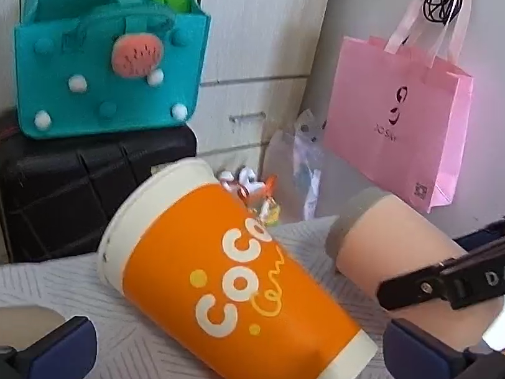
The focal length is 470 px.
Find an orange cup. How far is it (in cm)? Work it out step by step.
Position in the image: (183, 249)
Opposite edges: (189, 350), (278, 244)
Span in the image = √((278 - 189)² + (350 - 244)²) = 138 px
Physical span ≈ 6.8 cm
Distance = focal length · physical span / span in the image = 470 · 6.8 / 138 = 23.2 cm
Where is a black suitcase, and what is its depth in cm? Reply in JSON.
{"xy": [58, 190], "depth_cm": 69.3}
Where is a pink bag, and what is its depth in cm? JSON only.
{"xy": [400, 103], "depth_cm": 81.7}
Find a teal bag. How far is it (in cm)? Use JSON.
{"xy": [103, 61], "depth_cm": 62.6}
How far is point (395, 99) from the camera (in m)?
0.828
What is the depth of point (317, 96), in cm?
113.0
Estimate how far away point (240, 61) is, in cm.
100.4
